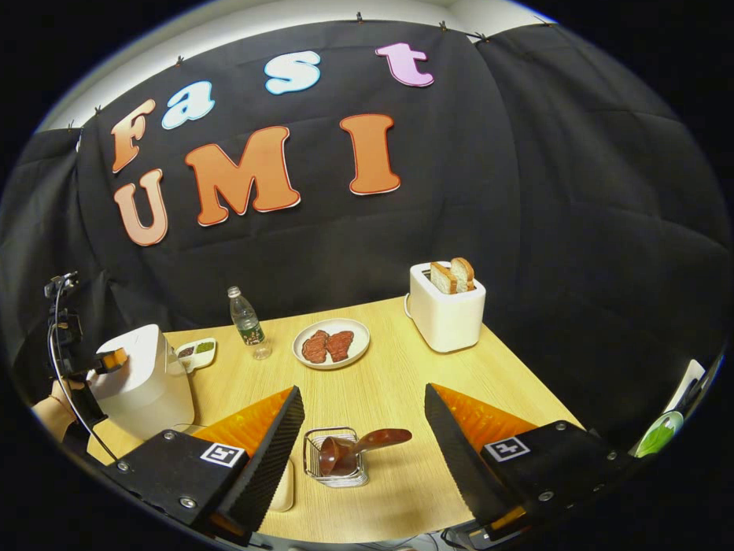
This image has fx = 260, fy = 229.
For this photo, is the table at (396, 367) or the plate at (330, 344) closer to the camera?
Answer:
The table
For this photo, is the toaster at (444, 312) or the bottle at (247, 323) closer to the camera?
Answer:
The toaster
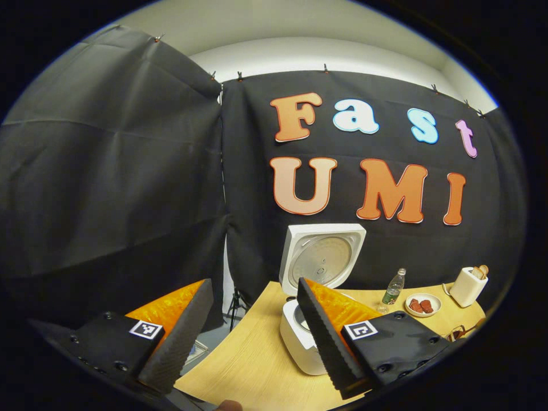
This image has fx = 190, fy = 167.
For this photo, is the spot at pixel (354, 290) or the spot at pixel (255, 135) closer to the camera?
Answer:
The spot at pixel (354, 290)
For this photo, is the spot at pixel (194, 189) or the spot at pixel (111, 287) closer to the camera?
Answer:
The spot at pixel (111, 287)
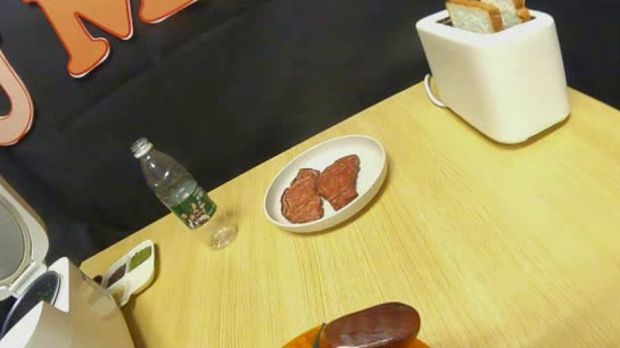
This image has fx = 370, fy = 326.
For this photo, is the dark wooden spoon at (369, 332) or the small tray at (130, 271) closer to the camera?
Answer:
The dark wooden spoon
For this photo, is the spot at pixel (535, 232) or the spot at pixel (207, 1) closer to the camera?
Answer:
The spot at pixel (535, 232)
